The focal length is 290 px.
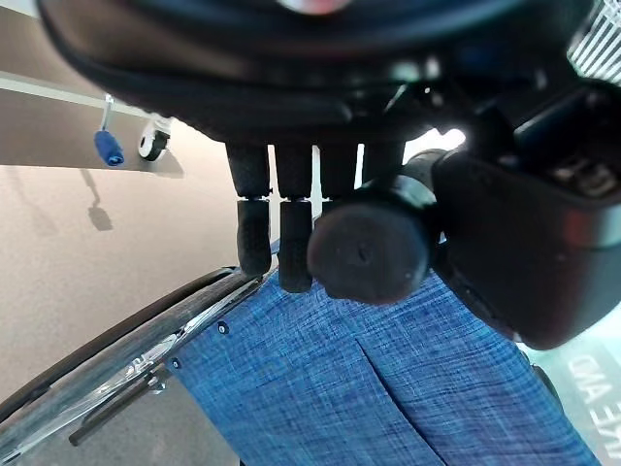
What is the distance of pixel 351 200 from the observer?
72 mm

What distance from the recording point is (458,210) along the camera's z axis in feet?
0.20

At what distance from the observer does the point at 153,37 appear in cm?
4.4

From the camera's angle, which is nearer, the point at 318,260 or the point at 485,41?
the point at 485,41

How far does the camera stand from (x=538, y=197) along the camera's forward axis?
1.82 inches

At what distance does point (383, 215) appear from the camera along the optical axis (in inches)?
2.57

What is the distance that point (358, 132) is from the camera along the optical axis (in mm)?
70

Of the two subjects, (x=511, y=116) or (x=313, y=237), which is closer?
(x=511, y=116)

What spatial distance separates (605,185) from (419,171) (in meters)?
0.04

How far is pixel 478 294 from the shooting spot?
0.07m

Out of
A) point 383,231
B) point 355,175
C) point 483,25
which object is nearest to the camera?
point 483,25

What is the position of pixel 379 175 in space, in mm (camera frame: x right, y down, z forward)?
(16, -20, 85)

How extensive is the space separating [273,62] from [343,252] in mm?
41

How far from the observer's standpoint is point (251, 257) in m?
0.12

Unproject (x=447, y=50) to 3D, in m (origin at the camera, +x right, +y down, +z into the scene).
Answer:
(0.019, -0.030, 0.045)

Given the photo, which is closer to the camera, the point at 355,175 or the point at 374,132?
the point at 374,132

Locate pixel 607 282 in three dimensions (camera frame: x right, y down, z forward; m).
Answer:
(0.047, 0.006, 0.048)

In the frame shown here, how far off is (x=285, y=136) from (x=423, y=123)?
1.25 inches

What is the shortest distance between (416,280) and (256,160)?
69mm

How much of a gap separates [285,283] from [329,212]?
0.06 meters

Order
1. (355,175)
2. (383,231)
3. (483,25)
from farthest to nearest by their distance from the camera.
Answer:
(355,175) > (383,231) > (483,25)

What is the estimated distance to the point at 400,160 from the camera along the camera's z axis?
0.10 metres

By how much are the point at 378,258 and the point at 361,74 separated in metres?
0.04
